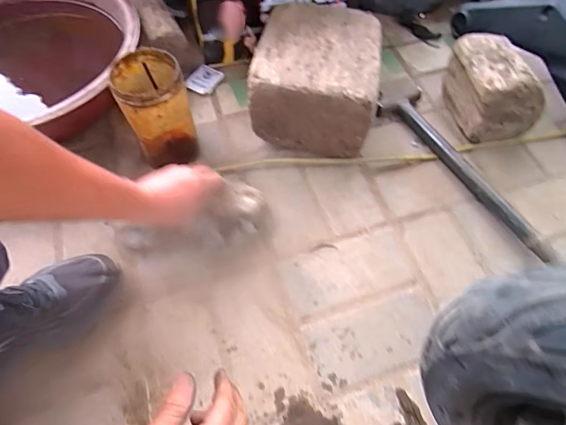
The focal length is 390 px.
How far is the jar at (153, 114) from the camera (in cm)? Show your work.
Edges: (133, 51), (184, 164)
Actual span ≈ 19.5 cm
Span in pixels = √((184 − 133)² + (164 − 51)²) = 124 px
Depth = focal length × actual span ÷ span in pixels = 390 × 19.5 ÷ 124 = 61.3 cm
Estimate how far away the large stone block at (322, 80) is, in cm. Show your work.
Edges: (315, 3), (315, 154)
Actual span ≈ 26.0 cm
Span in pixels = 154 − 3 = 151 px
Depth = focal length × actual span ÷ span in pixels = 390 × 26.0 ÷ 151 = 67.2 cm
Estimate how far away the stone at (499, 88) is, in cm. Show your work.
Edges: (489, 33), (489, 141)
Actual span ≈ 18.9 cm
Span in pixels = 141 − 33 = 108 px
Depth = focal length × actual span ÷ span in pixels = 390 × 18.9 ÷ 108 = 68.2 cm
